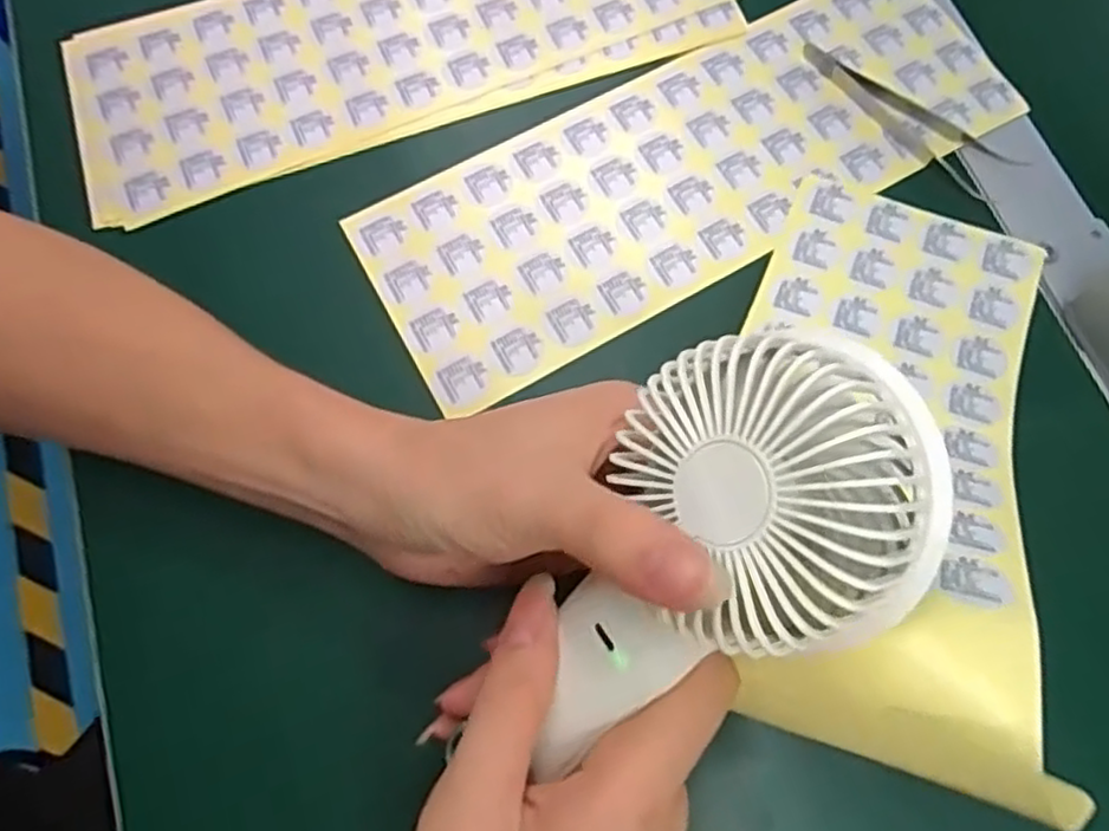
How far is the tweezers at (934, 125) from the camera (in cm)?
36.3
